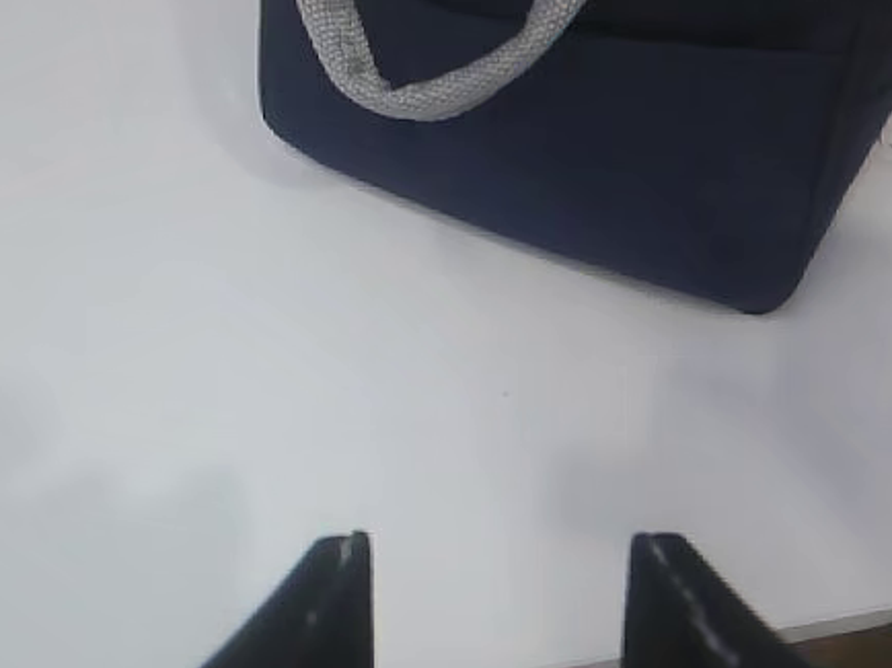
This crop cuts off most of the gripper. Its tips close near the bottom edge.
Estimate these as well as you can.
Should the arm shift up or down, in the image from its camera, to be aimed at the grey webbing handle at (342, 64)? Looks like up.
Give me the depth of the grey webbing handle at (342, 64). 285 mm.
Determine the left-right offset of the grey webbing handle at (342, 64) from the fingertips. Best guess: 43 mm to the left.
